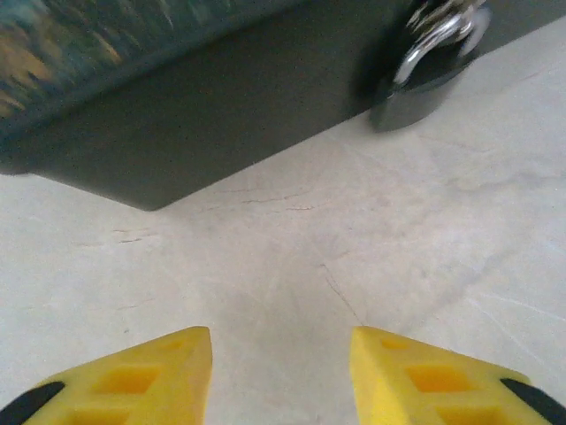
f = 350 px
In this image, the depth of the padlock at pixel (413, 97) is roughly 115 mm.
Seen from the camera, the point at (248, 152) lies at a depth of 130 mm.
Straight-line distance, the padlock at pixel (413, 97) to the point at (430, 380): 86 mm.
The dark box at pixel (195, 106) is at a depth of 83 mm.
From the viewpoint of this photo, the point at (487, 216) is 138 mm away.
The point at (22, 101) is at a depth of 63 mm.
